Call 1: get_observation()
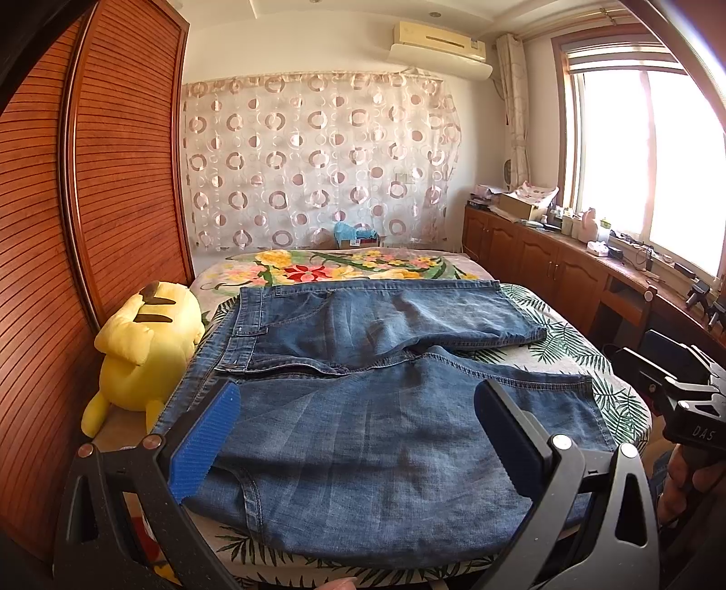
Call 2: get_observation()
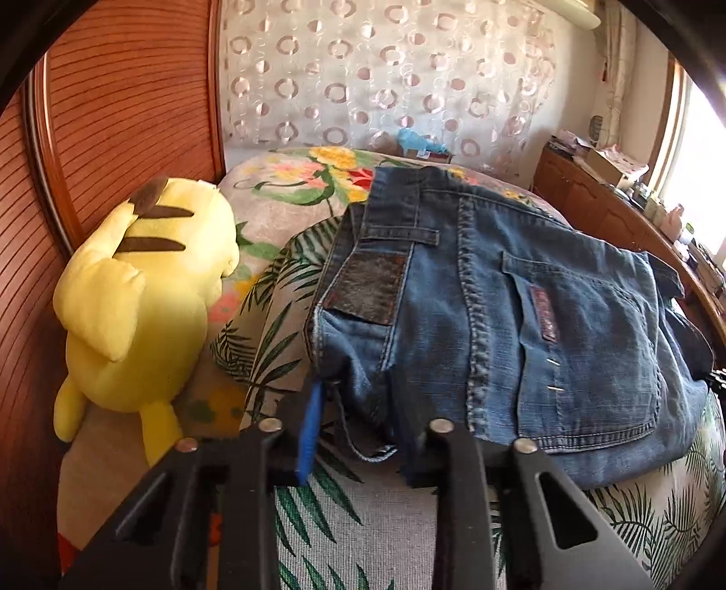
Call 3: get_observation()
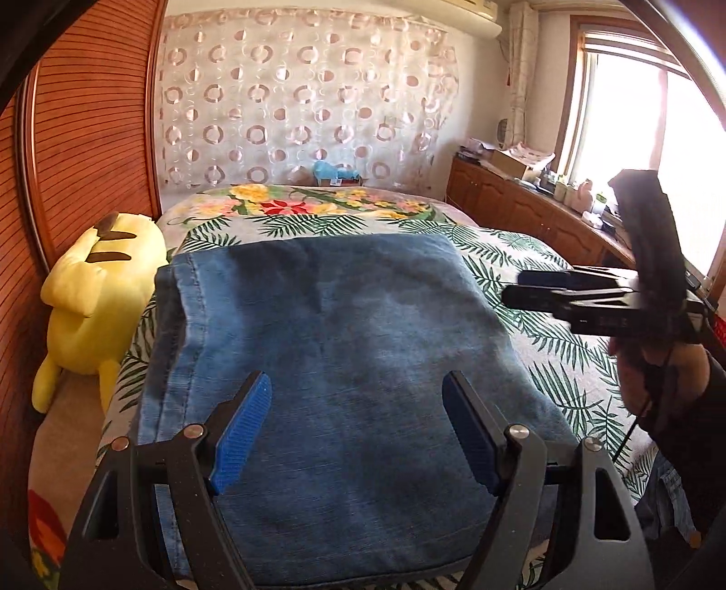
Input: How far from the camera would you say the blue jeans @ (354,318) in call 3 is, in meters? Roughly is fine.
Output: 0.2
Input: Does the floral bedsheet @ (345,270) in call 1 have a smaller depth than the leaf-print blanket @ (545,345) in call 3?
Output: No.
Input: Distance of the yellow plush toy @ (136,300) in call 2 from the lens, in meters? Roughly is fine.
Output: 0.2
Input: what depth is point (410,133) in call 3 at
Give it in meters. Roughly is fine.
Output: 1.8
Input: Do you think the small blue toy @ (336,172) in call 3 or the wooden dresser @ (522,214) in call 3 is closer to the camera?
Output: wooden dresser
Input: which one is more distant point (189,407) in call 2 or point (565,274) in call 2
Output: point (189,407) in call 2
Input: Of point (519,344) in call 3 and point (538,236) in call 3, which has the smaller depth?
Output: point (519,344) in call 3
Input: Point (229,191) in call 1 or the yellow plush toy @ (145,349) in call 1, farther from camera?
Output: point (229,191) in call 1
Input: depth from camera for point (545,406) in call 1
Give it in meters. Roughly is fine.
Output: 0.3
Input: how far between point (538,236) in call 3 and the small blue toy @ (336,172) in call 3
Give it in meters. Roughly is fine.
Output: 1.4
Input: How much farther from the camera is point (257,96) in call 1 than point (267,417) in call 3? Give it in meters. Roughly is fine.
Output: 1.4
